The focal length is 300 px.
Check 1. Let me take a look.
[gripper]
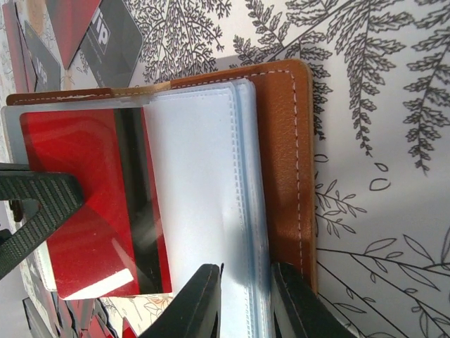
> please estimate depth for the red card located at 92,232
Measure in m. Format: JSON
{"value_m": 0.135}
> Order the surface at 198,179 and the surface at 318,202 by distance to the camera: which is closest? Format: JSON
{"value": "surface at 318,202"}
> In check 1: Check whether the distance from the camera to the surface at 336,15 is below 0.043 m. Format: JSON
{"value": false}
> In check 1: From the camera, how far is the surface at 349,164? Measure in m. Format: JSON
{"value_m": 0.074}
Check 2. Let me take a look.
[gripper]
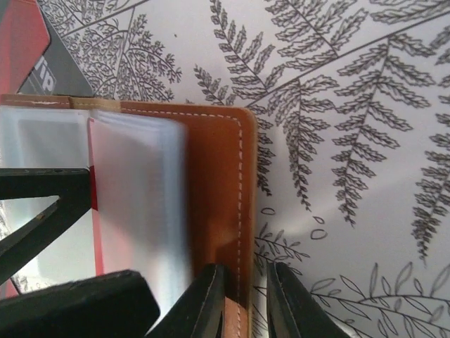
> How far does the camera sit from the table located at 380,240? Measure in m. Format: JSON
{"value_m": 0.074}
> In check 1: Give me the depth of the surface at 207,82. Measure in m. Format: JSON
{"value_m": 0.106}
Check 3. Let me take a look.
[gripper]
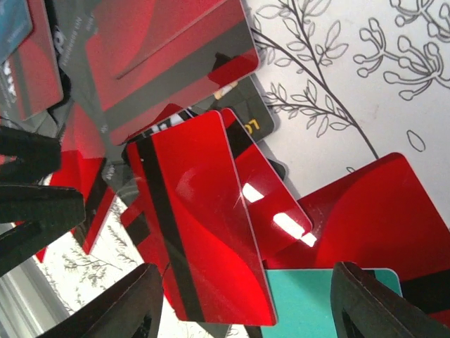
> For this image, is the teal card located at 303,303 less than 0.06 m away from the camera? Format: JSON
{"value": false}
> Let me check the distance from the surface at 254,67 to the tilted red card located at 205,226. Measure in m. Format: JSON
{"value_m": 0.065}
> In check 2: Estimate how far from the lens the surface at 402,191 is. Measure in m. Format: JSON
{"value_m": 0.069}
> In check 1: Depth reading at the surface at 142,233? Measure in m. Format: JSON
{"value_m": 0.131}
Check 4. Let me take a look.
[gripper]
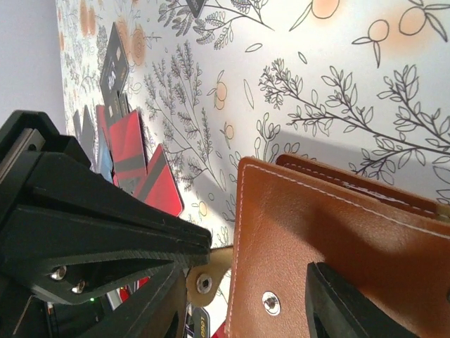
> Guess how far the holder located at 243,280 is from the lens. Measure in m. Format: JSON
{"value_m": 0.123}
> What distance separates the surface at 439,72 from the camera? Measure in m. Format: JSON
{"value_m": 0.070}
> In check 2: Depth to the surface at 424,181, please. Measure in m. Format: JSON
{"value_m": 0.065}
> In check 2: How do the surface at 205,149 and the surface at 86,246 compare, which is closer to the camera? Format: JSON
{"value": "surface at 205,149"}
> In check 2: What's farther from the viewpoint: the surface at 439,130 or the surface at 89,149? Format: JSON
{"value": "surface at 89,149"}
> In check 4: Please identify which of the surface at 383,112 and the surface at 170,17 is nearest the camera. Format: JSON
{"value": "surface at 383,112"}
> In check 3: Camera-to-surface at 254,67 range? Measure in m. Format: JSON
{"value_m": 0.105}
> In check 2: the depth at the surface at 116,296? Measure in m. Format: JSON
{"value_m": 0.070}
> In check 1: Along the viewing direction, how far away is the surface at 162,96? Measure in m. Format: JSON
{"value_m": 0.111}
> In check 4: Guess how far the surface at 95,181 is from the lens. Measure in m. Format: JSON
{"value_m": 0.133}
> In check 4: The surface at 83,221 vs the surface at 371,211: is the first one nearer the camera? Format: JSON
{"value": false}
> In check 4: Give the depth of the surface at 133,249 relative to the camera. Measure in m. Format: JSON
{"value_m": 0.124}
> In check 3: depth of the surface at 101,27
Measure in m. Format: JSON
{"value_m": 0.147}
